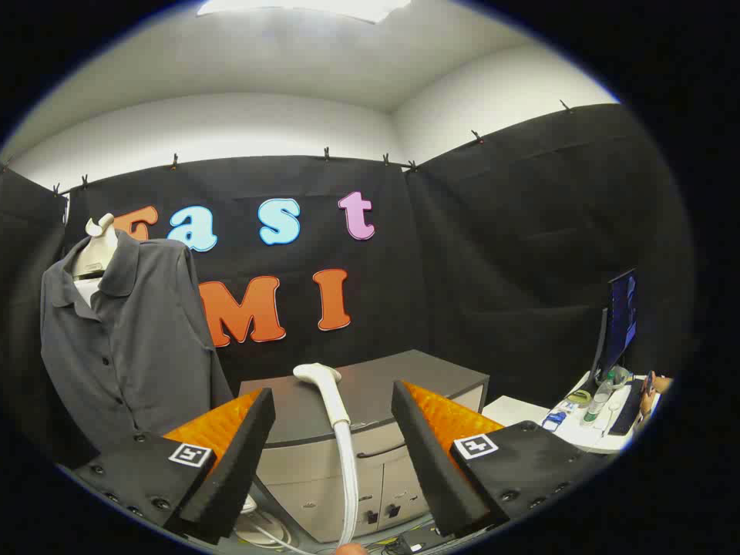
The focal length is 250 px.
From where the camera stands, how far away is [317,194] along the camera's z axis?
1.25m

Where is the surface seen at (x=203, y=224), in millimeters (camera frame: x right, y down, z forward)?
(-750, -293, 954)

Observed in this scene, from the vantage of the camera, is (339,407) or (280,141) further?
(280,141)

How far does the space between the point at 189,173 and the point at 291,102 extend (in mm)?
1123

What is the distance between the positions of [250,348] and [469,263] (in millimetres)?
1200

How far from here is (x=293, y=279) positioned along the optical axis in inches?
45.20

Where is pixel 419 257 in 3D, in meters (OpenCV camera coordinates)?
(0.307, -0.138, 1.526)

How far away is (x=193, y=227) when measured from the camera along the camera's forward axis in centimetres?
92.9

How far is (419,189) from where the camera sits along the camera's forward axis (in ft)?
4.96

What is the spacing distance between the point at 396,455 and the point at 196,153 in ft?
5.88

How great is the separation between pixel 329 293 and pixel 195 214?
31.48 inches

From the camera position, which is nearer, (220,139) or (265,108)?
(220,139)

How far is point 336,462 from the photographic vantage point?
0.36 meters

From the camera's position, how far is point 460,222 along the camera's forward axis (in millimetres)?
1304

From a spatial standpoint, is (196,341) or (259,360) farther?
(259,360)

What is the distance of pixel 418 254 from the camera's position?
1.52m

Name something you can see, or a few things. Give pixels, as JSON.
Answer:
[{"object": "pale ribbed hose", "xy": [348, 473]}, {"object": "clear bottle", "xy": [597, 401]}, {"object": "dark monitor", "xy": [620, 320]}, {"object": "cream mannequin-style hanger form", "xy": [96, 247]}]

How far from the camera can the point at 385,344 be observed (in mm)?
1357
